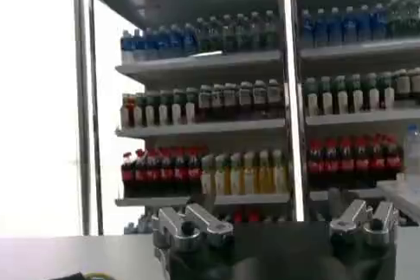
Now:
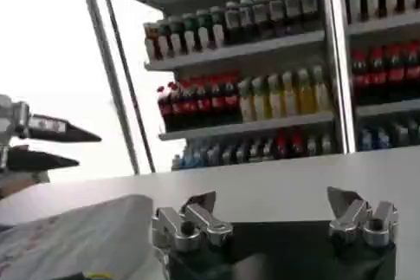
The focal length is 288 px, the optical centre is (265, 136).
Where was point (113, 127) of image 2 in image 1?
[73, 186]
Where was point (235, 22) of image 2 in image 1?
[207, 103]
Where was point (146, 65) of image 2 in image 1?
[118, 131]
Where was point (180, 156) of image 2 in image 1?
[134, 225]
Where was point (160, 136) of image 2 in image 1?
[117, 201]
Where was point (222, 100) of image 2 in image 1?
[184, 171]
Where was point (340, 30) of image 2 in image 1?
[296, 121]
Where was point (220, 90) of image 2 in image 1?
[184, 162]
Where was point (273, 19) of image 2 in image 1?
[241, 104]
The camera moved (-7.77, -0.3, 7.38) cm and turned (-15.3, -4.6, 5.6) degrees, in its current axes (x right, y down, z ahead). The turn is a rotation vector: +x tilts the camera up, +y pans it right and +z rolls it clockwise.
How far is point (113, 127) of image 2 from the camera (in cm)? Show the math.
Same point in image 1: (73, 186)
Lens distortion: small
Without the rotation = (73, 186) rotated by (15.3, 4.6, -5.6) degrees = (109, 124)
Disparity in x = 109 − 113 = -4 px, too small to triangulate
Estimated depth ≈ 230.2 cm
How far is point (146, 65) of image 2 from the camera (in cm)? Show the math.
Same point in image 1: (118, 131)
Lens distortion: small
Without the rotation = (118, 131) rotated by (15.3, 4.6, -5.6) degrees = (138, 67)
Disparity in x = 138 − 146 = -8 px, too small to triangulate
Estimated depth ≈ 145.1 cm
